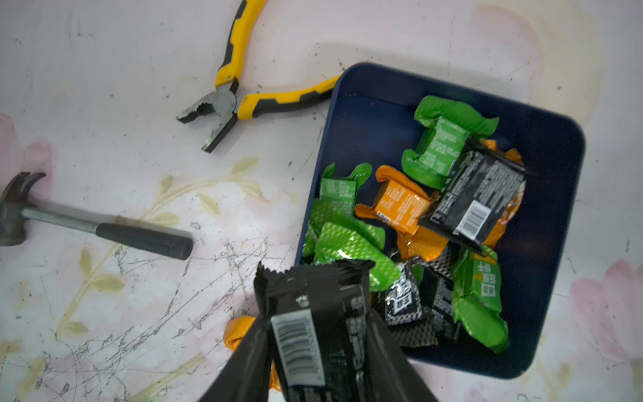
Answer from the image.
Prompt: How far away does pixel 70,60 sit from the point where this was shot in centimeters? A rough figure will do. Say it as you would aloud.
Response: twenty-one centimetres

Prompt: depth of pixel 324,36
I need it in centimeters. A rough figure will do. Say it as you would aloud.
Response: twenty-one centimetres

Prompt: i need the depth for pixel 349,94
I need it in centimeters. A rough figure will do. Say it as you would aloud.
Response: twenty-one centimetres

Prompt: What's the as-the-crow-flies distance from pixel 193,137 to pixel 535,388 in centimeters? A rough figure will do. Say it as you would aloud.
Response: forty-one centimetres

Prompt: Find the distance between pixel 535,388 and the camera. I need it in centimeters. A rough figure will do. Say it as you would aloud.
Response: twenty-three centimetres

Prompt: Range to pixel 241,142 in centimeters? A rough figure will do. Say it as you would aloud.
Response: twenty-one centimetres

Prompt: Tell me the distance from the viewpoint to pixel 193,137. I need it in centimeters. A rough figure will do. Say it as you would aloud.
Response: twenty-one centimetres

